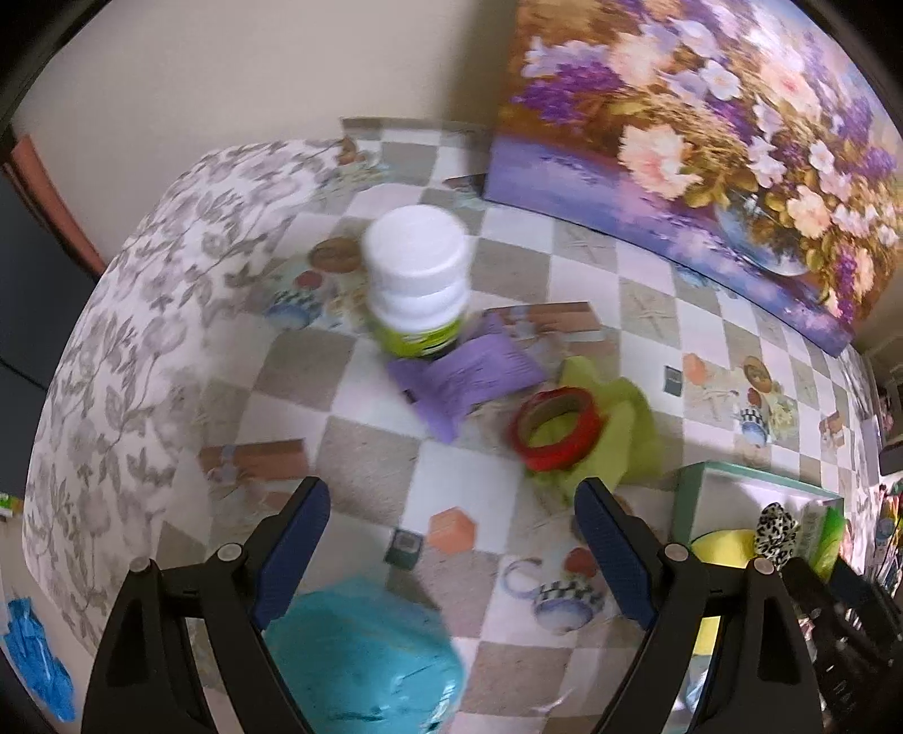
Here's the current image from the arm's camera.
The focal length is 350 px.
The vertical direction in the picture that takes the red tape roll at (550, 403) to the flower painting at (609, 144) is up.
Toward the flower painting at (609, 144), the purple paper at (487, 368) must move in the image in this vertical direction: up.
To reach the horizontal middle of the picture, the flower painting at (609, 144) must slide left.
